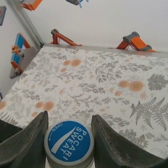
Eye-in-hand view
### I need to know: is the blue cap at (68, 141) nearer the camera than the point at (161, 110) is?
yes

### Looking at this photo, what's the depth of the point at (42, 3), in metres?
0.81 metres

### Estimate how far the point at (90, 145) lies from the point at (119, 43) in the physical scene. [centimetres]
70 centimetres

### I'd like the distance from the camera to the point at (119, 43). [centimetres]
79 centimetres

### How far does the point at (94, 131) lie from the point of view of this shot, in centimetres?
13 centimetres

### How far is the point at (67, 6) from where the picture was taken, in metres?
0.77 metres

